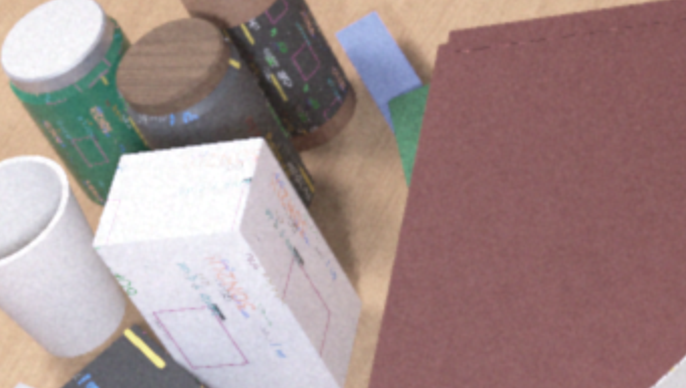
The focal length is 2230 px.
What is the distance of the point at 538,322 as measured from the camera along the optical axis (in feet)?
2.244

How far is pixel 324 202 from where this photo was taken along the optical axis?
1455 mm

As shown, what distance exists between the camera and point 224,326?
1.310 meters

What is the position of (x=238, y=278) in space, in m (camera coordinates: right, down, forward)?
(-0.059, 0.048, 1.270)

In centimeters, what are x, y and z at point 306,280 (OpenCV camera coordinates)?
(-2.1, 5.1, 131.1)

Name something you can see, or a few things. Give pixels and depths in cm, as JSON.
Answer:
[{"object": "bottle", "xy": [258, 15], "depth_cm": 140.8}, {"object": "jar", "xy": [75, 89], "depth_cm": 144.1}]

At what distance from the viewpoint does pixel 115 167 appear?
1.489m

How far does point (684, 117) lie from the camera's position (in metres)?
0.716

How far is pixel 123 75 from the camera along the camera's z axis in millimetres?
1377

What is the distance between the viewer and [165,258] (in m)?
1.268

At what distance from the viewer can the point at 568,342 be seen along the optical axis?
674mm
